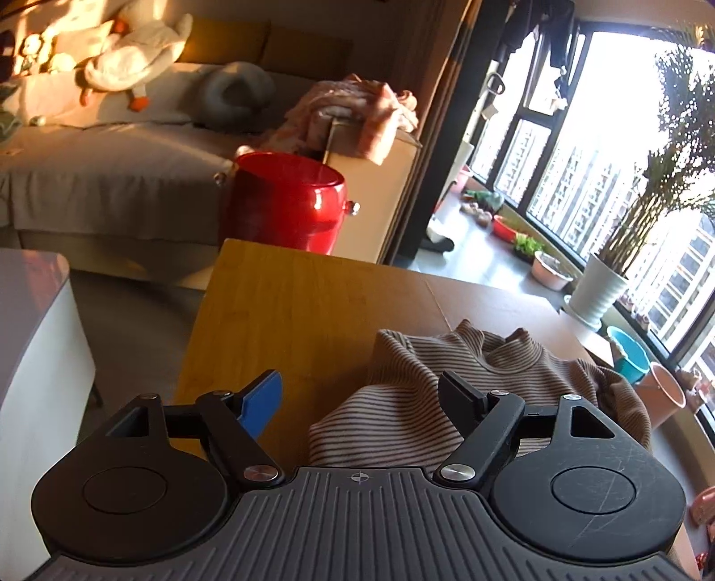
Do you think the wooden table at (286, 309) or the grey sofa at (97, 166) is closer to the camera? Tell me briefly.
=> It looks like the wooden table is nearer.
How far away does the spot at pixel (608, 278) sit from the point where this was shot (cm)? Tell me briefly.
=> Somewhere near 152.0 cm.
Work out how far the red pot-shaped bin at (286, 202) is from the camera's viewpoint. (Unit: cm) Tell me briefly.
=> Roughly 56.3 cm from the viewpoint.
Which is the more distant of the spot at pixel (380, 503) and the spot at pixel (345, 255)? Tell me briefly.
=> It would be the spot at pixel (345, 255).
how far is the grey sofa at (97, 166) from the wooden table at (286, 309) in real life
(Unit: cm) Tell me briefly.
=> Estimated: 85.9 cm.
